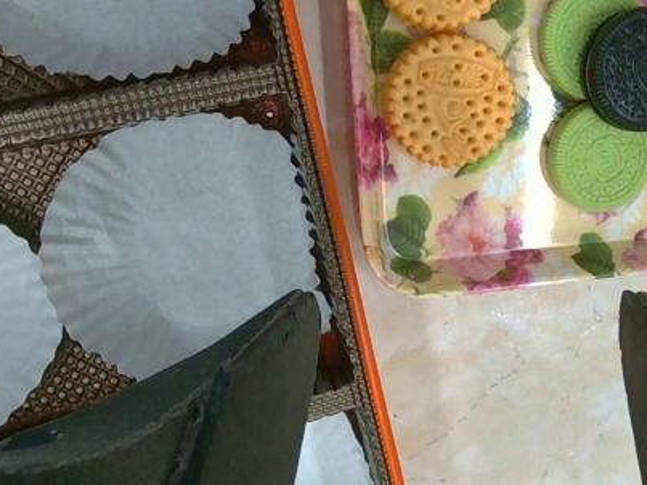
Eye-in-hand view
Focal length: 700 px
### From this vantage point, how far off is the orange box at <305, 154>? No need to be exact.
Estimated at 21 centimetres.

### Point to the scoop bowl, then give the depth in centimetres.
The camera can't see the scoop bowl from here.

